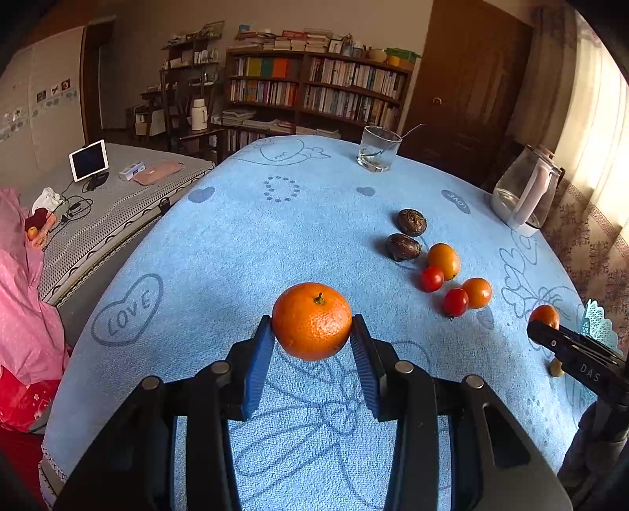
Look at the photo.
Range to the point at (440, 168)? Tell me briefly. The depth at the point at (440, 168) is 174 cm.
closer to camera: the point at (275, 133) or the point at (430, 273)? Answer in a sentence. Between the point at (275, 133) and the point at (430, 273), the one more in the foreground is the point at (430, 273).
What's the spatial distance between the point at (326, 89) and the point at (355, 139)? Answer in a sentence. The point at (355, 139) lies at a distance from the point at (326, 89) of about 49 cm.
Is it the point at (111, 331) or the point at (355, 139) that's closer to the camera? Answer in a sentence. In the comparison between the point at (111, 331) and the point at (355, 139), the closer to the camera is the point at (111, 331).
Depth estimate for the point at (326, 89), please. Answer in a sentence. From the viewpoint of this photo, the point at (326, 89) is 157 cm away.
